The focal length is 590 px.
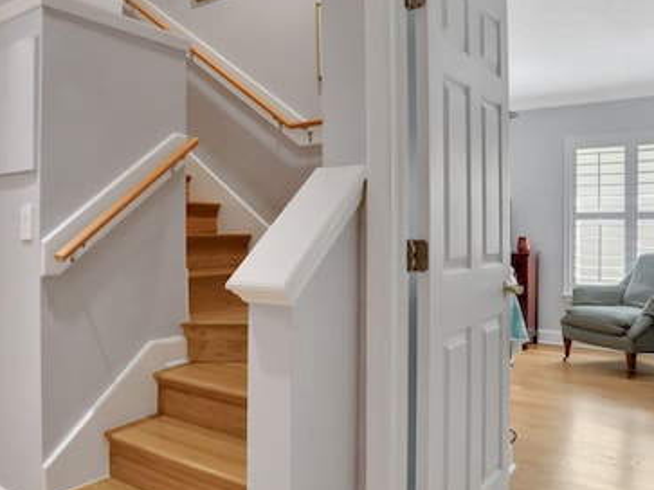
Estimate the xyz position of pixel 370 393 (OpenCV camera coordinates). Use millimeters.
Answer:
(110, 412, 1712)

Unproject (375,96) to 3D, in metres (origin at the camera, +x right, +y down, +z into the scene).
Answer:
(0.13, -0.41, 1.67)

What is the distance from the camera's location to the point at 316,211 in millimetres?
1588

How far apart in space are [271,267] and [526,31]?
377 cm

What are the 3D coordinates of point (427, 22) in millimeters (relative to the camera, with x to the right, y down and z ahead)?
(276, -632, 1724)

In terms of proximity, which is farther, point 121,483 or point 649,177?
point 649,177

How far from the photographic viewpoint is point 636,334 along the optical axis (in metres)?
5.22

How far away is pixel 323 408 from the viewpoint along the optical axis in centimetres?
159

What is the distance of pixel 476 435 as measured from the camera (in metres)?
2.16

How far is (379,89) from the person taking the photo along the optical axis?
1667mm

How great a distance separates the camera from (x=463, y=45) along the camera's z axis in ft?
6.73

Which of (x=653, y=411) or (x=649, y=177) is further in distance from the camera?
(x=649, y=177)

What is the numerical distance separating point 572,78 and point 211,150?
12.2ft

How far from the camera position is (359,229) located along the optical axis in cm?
172

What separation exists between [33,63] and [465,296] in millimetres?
1696

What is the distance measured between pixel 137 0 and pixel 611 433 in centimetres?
415

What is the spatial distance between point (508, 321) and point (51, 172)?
186 cm

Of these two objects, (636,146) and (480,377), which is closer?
(480,377)

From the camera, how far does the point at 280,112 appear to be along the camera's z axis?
3562mm

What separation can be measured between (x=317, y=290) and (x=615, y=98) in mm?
5784

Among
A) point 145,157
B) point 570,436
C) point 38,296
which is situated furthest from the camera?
point 570,436

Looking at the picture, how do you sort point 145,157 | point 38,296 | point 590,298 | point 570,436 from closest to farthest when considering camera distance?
point 38,296 → point 145,157 → point 570,436 → point 590,298

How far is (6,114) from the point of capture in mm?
2049
